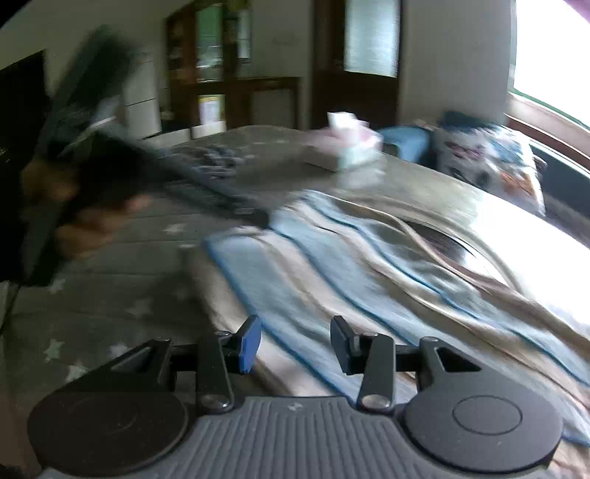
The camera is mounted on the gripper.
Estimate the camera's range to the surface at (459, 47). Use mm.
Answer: Roughly 1163 mm.
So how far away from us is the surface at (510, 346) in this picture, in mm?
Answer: 172 mm, roughly.
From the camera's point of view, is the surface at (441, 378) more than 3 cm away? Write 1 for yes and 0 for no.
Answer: 1
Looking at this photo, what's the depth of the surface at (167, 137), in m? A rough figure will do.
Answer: Looks like 3.33 m.
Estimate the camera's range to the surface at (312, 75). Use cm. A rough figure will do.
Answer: Its depth is about 204 cm.
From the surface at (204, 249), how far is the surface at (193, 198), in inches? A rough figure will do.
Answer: They're about 4 in apart.
